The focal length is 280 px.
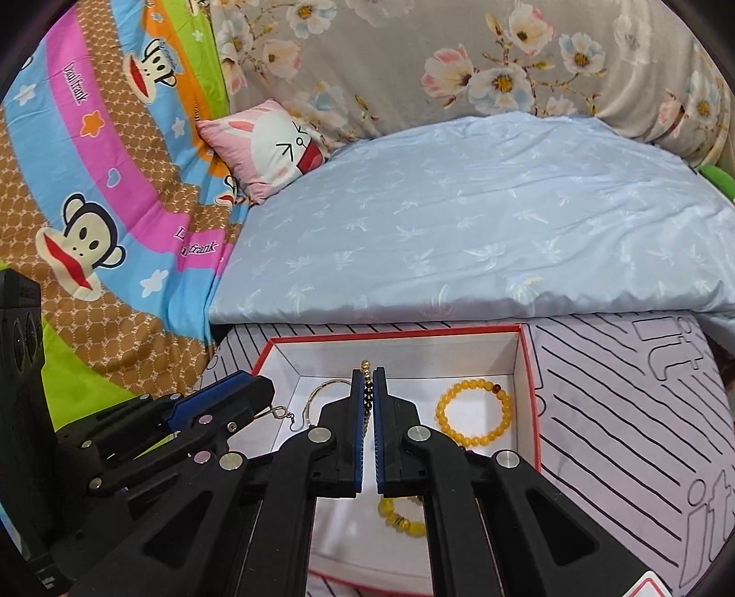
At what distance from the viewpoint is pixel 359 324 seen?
336mm

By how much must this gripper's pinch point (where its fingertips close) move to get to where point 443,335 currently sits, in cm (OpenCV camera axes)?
(5.6, -1.6, 8.4)

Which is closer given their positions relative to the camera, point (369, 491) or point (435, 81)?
point (369, 491)

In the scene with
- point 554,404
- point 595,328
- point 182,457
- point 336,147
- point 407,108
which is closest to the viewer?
point 182,457

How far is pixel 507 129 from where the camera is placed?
0.64 m

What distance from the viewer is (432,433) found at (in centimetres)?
7.8

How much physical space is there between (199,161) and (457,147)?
0.73 m

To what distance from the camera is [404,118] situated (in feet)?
2.65

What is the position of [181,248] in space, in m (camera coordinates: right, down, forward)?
(-0.387, -0.125, 0.488)

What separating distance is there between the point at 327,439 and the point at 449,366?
0.593 ft

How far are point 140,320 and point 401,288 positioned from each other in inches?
16.73

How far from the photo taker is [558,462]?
15.7cm

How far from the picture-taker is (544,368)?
218 millimetres

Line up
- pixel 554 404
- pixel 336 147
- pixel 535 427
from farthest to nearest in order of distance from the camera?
pixel 336 147, pixel 554 404, pixel 535 427

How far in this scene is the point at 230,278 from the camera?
46.2cm

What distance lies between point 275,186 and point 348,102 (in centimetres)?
39.6

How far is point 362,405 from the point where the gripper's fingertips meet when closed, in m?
0.03

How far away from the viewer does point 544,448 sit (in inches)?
6.67

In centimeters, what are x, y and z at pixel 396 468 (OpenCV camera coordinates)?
(0.7, 4.3, 6.8)

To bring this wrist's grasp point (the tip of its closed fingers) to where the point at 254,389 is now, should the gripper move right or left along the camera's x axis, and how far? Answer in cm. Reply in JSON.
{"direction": "left", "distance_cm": 6.1}

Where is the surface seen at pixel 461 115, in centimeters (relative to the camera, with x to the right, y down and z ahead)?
(31.0, -64.8, 75.2)

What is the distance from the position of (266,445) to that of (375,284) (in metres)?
0.21

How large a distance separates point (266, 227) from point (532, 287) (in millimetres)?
537

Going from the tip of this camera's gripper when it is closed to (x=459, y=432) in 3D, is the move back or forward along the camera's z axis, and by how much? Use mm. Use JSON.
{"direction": "forward", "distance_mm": 78}

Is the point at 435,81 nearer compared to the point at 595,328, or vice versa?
the point at 595,328

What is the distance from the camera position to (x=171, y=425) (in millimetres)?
107
